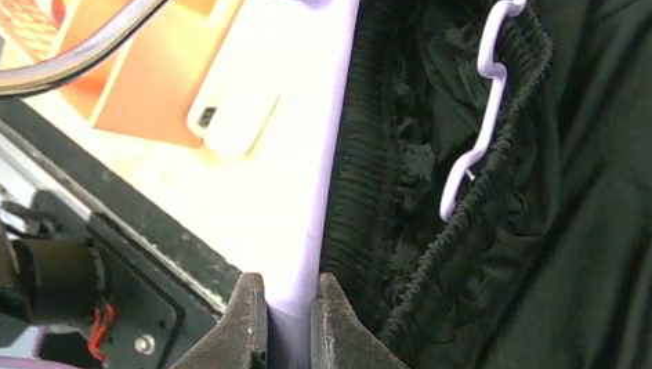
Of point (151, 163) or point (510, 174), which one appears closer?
point (510, 174)

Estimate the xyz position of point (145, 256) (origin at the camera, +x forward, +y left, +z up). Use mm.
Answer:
(432, 133, -53)

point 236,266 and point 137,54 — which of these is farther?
point 236,266

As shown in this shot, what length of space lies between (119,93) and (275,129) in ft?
0.316

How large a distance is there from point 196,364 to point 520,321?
229 mm

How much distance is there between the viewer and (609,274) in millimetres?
258

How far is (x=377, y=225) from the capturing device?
0.272 metres

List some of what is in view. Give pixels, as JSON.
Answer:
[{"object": "wavy lilac plastic hanger", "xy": [326, 147]}]

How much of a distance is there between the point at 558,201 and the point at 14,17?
0.407 m

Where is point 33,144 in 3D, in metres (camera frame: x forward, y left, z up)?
(0.536, 0.267, 0.036)

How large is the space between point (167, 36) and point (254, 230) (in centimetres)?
12.8

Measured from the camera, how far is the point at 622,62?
0.884 feet

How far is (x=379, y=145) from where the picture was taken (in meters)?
0.284

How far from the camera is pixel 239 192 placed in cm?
39.3

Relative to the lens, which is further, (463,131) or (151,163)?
(151,163)

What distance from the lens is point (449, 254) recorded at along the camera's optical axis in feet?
0.807

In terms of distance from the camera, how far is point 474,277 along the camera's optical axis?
0.267 metres

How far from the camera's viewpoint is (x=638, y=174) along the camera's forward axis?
0.266m
